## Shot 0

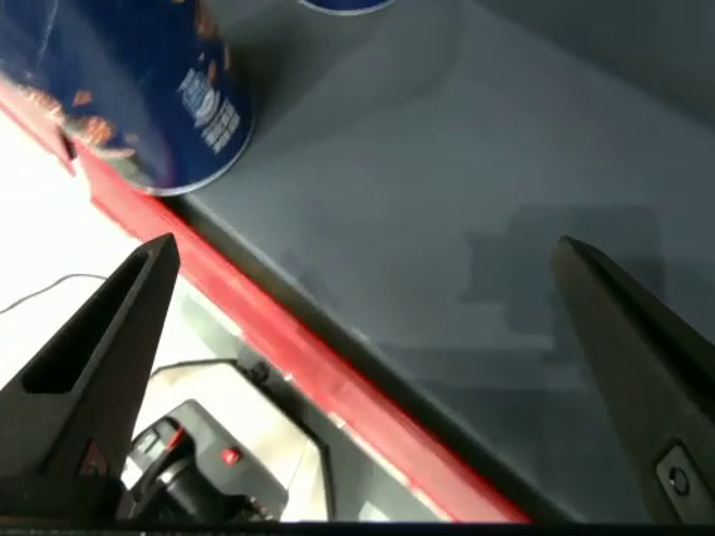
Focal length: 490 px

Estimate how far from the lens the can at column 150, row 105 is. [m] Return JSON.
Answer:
{"answer_m": 0.143}
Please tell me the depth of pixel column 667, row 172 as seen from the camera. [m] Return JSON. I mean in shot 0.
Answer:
{"answer_m": 0.175}
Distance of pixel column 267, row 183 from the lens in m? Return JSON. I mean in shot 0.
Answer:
{"answer_m": 0.185}
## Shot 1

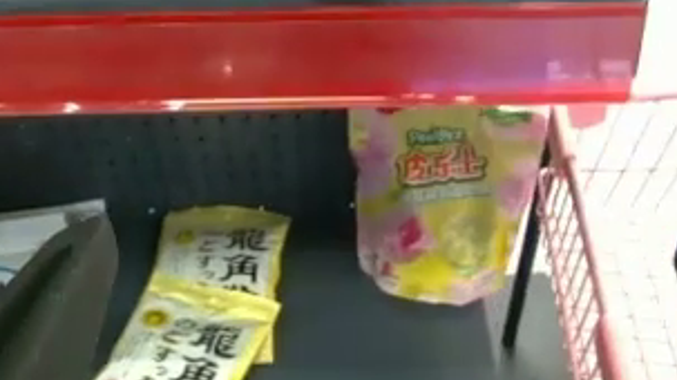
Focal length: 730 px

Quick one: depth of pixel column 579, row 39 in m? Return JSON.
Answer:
{"answer_m": 0.307}
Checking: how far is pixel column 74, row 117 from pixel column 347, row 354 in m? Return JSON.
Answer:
{"answer_m": 0.350}
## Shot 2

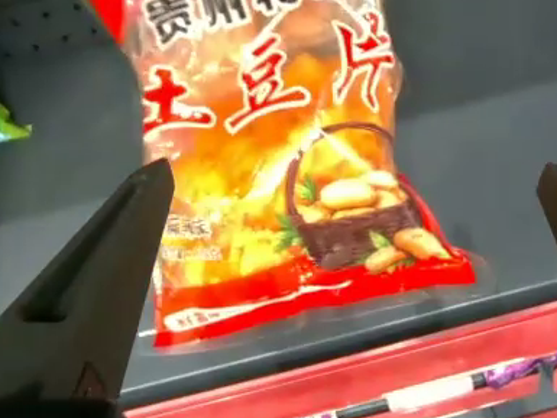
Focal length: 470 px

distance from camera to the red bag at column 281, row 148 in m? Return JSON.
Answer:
{"answer_m": 0.243}
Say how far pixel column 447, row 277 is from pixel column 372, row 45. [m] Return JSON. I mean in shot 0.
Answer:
{"answer_m": 0.100}
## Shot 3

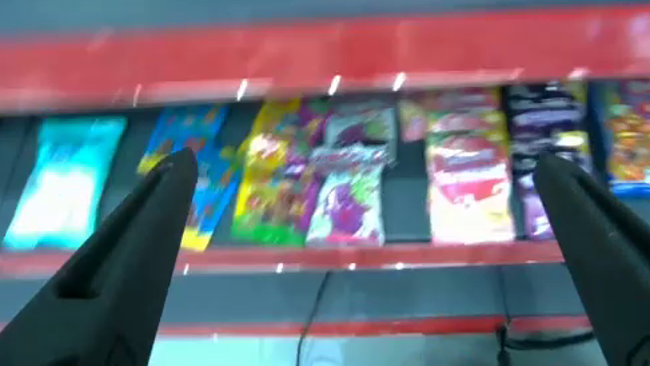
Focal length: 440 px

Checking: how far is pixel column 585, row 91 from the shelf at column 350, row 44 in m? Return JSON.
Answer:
{"answer_m": 0.565}
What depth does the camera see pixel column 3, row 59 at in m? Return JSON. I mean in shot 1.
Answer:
{"answer_m": 0.308}
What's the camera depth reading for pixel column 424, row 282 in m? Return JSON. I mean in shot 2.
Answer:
{"answer_m": 0.264}
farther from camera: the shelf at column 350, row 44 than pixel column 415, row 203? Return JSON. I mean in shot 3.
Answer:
{"answer": false}
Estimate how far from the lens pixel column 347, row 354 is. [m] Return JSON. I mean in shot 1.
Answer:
{"answer_m": 0.679}
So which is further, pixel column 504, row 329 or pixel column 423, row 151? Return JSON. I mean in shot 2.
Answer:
{"answer": "pixel column 423, row 151"}
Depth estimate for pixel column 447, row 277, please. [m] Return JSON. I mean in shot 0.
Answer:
{"answer_m": 0.171}
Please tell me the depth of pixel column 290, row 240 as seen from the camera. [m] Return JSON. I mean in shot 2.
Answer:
{"answer_m": 0.247}
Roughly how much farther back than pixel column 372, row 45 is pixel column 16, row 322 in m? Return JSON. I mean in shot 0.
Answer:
{"answer_m": 0.956}
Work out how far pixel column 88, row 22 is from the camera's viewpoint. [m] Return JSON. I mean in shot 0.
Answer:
{"answer_m": 0.110}
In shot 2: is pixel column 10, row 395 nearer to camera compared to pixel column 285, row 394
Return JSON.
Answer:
{"answer": true}
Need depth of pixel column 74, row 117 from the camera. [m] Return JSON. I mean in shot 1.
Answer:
{"answer_m": 0.724}
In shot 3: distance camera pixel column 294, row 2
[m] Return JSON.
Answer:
{"answer_m": 0.260}
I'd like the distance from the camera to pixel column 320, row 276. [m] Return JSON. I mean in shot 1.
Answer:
{"answer_m": 0.738}
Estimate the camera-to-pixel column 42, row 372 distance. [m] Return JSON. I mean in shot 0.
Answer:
{"answer_m": 0.078}
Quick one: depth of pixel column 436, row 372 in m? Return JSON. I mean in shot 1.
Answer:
{"answer_m": 0.666}
